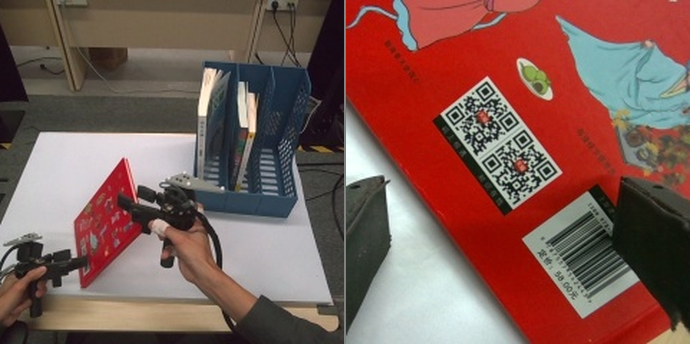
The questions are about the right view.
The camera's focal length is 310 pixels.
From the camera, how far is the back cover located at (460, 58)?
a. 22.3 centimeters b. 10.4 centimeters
b
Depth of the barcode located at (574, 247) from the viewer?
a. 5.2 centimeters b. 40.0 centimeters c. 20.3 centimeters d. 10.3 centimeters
d
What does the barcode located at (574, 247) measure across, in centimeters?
1.7 centimeters.
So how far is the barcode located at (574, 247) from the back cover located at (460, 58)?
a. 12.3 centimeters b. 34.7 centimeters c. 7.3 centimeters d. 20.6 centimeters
c
